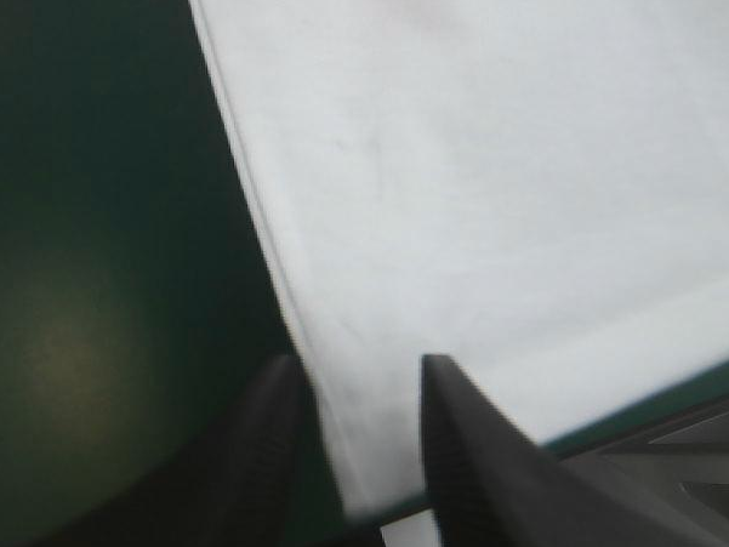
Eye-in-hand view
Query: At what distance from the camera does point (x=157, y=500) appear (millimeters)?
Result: approximately 71 millimeters
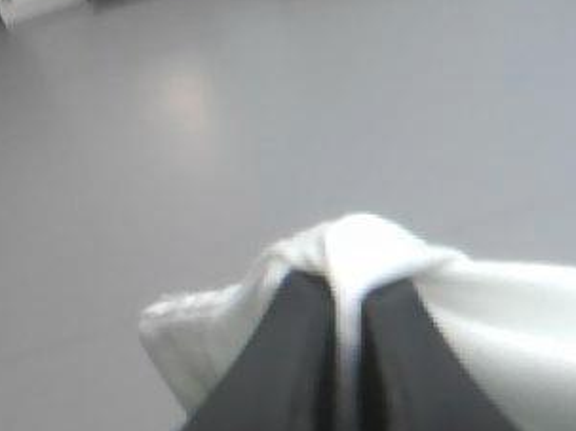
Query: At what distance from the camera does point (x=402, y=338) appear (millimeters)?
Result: approximately 99 millimeters
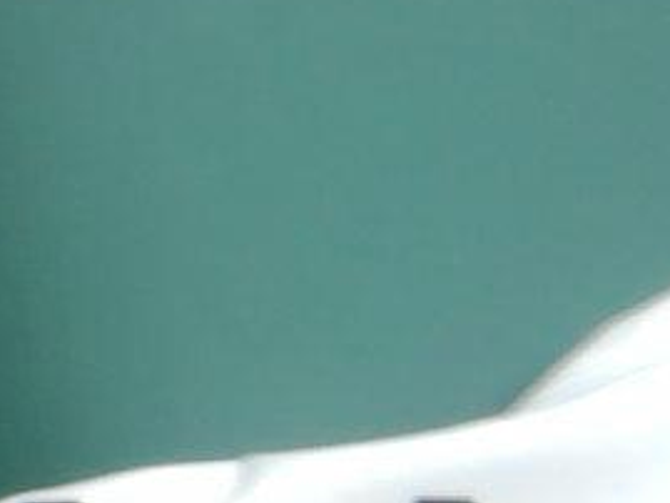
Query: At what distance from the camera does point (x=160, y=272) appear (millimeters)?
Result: approximately 332 millimeters
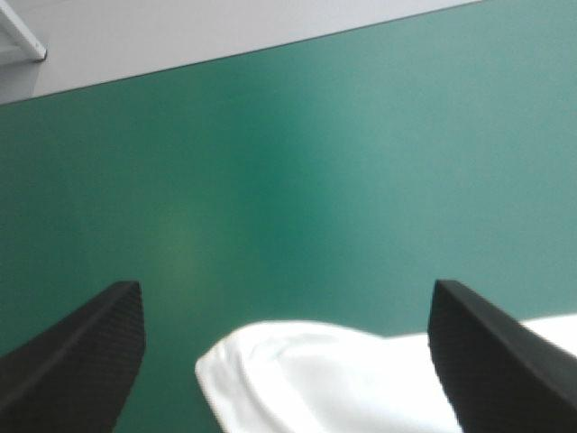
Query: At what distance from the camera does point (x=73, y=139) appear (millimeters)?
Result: approximately 380 millimeters
